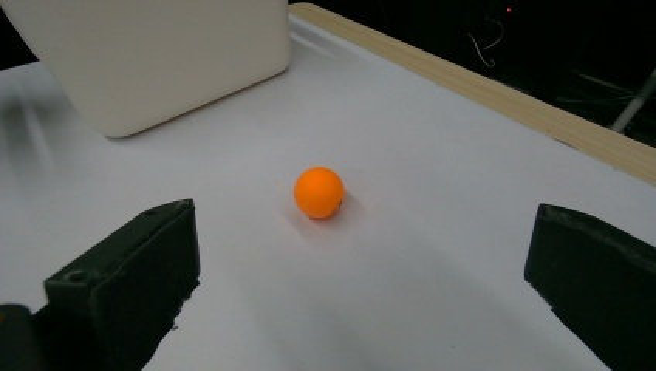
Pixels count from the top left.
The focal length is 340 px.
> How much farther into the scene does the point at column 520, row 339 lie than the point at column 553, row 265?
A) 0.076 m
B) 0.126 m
B)
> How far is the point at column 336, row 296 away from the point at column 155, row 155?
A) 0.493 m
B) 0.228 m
B)
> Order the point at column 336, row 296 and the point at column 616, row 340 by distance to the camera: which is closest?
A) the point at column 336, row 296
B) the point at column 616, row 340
B)
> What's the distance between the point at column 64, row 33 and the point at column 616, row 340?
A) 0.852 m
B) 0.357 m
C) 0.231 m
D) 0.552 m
B)
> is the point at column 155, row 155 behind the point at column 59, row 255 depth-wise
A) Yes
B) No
A)
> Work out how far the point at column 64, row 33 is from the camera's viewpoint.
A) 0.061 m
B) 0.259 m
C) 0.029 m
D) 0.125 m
B)
